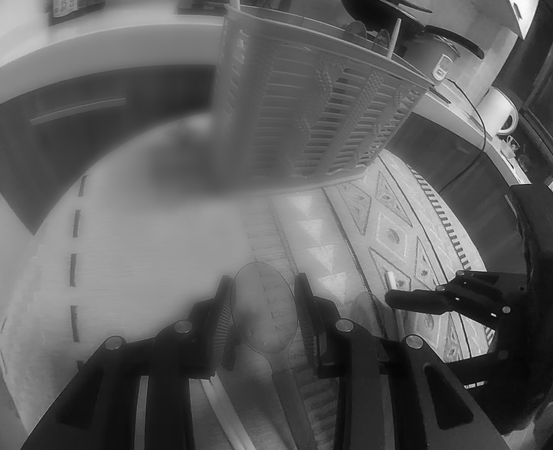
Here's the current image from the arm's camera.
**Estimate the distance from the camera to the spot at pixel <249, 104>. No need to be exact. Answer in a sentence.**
Seen from the camera, the spot at pixel <249, 104> lies at a depth of 0.12 metres.

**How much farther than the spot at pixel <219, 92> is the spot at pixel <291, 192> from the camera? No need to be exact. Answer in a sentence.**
The front-to-back separation from the spot at pixel <219, 92> back to the spot at pixel <291, 192> is 0.08 metres.

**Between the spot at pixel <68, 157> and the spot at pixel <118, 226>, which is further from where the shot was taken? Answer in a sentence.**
Seen from the camera, of the spot at pixel <118, 226> and the spot at pixel <68, 157> the further one is the spot at pixel <68, 157>.

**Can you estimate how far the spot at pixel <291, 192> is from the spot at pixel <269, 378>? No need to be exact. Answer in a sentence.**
A string stretched from the spot at pixel <269, 378> to the spot at pixel <291, 192> would measure 0.16 metres.

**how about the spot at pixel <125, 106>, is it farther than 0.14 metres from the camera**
yes

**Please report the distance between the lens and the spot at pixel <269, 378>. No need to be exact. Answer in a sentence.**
The camera is separated from the spot at pixel <269, 378> by 0.13 metres.

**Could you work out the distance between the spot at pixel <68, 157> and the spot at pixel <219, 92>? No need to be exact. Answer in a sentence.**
Measured point to point, the spot at pixel <68, 157> and the spot at pixel <219, 92> are 0.26 metres apart.

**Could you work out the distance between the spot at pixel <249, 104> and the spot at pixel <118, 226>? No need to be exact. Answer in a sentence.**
The spot at pixel <249, 104> and the spot at pixel <118, 226> sit about 0.13 metres from each other.

